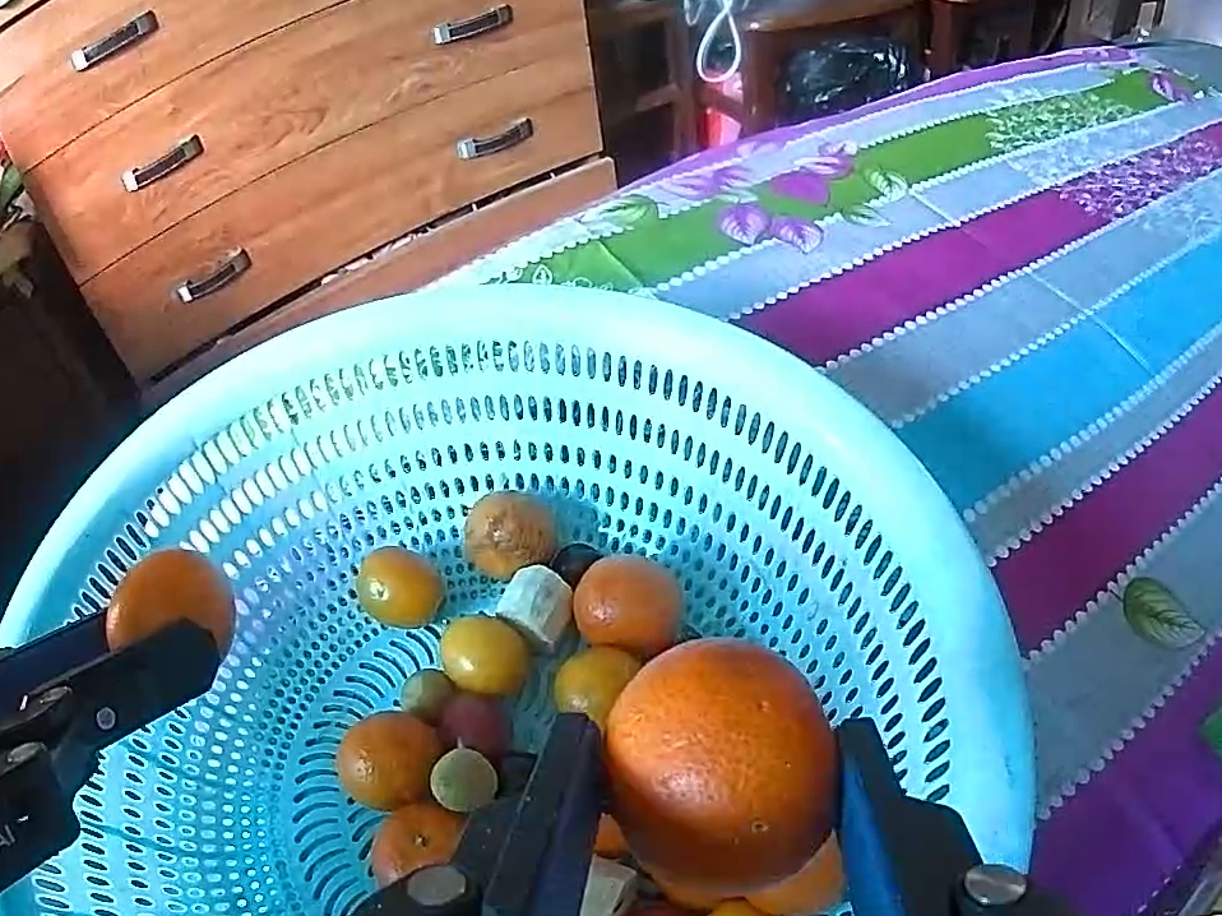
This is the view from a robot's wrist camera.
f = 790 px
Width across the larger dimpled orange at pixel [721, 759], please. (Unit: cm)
Edge to edge, the larger dimpled orange at pixel [721, 759] spans 3.4cm.
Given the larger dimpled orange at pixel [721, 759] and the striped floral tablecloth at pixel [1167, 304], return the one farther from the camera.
Comparing how far the larger dimpled orange at pixel [721, 759] and the striped floral tablecloth at pixel [1167, 304] are from the camera, the farther is the striped floral tablecloth.
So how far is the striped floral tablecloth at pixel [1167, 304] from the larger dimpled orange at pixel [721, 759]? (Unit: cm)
The real-world distance between the striped floral tablecloth at pixel [1167, 304] and the larger dimpled orange at pixel [721, 759] is approximately 51.4cm.
